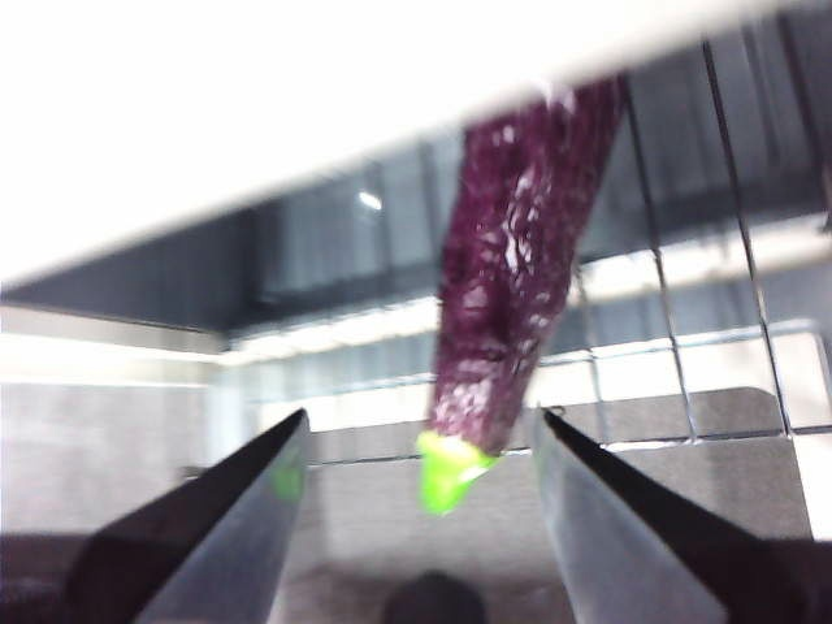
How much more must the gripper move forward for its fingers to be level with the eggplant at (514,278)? 26 mm
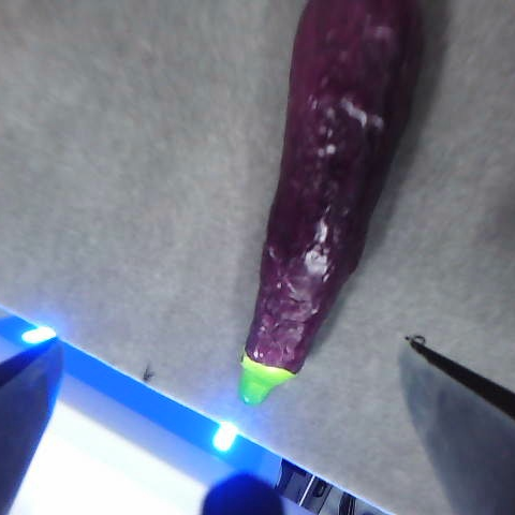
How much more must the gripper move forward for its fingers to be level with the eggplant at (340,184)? 39 mm
